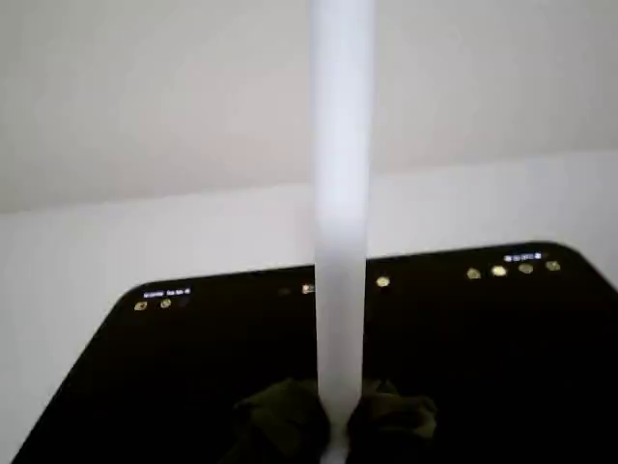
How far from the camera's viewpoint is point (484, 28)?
0.826 feet

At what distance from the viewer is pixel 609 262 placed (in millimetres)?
158

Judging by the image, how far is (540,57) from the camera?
0.254 metres

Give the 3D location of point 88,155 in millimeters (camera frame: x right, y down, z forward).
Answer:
(-199, -101, 346)

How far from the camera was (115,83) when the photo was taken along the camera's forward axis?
1.005 feet

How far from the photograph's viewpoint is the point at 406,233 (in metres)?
0.228

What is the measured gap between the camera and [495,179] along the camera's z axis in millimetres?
263

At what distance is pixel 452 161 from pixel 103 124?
33.1 cm

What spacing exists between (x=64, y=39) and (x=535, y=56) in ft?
1.279

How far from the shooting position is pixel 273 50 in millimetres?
276

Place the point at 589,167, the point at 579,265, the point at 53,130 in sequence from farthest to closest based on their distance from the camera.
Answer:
the point at 53,130 → the point at 589,167 → the point at 579,265

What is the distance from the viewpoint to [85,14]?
0.923 ft

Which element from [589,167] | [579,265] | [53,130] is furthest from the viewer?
[53,130]

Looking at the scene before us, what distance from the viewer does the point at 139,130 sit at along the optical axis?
32.6 centimetres

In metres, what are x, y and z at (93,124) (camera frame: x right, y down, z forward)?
(-0.184, -0.126, 0.328)

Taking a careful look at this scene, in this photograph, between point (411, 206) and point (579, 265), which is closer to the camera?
point (579, 265)

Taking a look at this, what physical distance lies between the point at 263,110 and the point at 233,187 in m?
0.080

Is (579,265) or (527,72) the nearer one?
(579,265)

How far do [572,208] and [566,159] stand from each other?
0.087 m

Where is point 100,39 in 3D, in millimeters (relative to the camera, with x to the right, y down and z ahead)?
(-156, -185, 289)

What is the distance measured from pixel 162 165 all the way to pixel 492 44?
304 mm

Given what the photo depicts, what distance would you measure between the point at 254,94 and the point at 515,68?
0.687 ft

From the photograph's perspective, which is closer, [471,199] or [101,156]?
[471,199]
